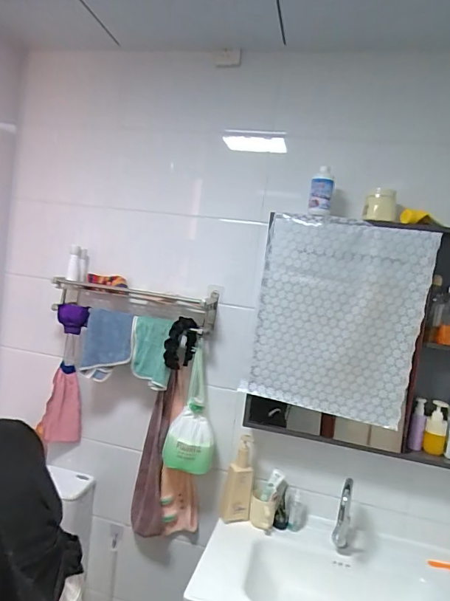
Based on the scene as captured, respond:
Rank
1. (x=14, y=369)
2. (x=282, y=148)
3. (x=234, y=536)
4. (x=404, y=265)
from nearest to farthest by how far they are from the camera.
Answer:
(x=404, y=265), (x=234, y=536), (x=14, y=369), (x=282, y=148)

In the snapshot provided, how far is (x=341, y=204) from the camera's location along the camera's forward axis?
4.531 ft

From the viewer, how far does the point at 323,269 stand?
4.052 ft

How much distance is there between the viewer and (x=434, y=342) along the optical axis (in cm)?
122.5

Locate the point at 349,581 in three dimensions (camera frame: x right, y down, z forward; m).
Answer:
(0.363, 0.820, 1.216)

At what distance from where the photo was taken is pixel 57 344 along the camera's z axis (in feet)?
5.14

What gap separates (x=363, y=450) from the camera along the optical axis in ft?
4.10

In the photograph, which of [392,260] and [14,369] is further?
[14,369]

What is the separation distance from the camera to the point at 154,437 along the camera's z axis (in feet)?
4.76

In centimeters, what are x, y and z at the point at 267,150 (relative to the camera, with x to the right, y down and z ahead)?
(24.8, -87.3, 243.4)

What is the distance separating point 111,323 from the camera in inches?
56.21

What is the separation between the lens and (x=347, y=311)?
4.028 feet

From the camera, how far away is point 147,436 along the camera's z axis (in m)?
1.49

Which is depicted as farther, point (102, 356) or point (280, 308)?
point (102, 356)

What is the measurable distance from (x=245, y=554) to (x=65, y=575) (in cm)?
67.8

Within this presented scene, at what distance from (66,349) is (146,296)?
1.351 feet

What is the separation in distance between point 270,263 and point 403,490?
0.81 metres

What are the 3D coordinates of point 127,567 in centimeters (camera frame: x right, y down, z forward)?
(-35.9, 98.8, 154.2)

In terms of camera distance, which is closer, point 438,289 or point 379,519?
point 438,289

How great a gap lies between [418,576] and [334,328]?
744 millimetres

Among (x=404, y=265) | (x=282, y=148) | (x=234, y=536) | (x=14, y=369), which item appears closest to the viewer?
(x=404, y=265)

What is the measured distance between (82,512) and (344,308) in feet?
3.69

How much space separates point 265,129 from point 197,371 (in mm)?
905
